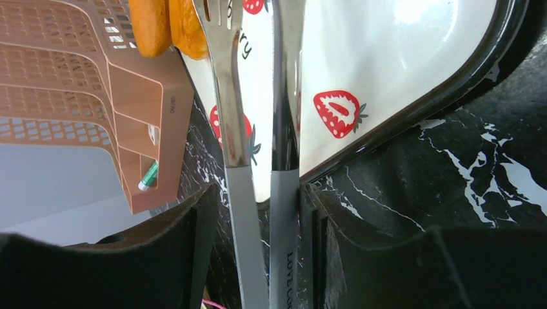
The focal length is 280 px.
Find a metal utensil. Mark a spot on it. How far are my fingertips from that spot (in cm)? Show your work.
Where the fingertips would meet: at (258, 189), depth ≈ 14.9 cm
Metal utensil: at (280, 270), depth ≈ 14.1 cm
Ahead = object depth - fingertip depth = 14.1 - 14.9 = -0.8 cm
Right of the fingertips ≈ 1.1 cm
Down from the fingertips ≈ 4.0 cm
Total distance = √(ahead² + right² + down²) = √((-0.8)² + 1.1² + 4.0²) = 4.2 cm
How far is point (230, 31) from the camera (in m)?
0.131
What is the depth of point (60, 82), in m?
0.478
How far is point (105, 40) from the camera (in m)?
0.351
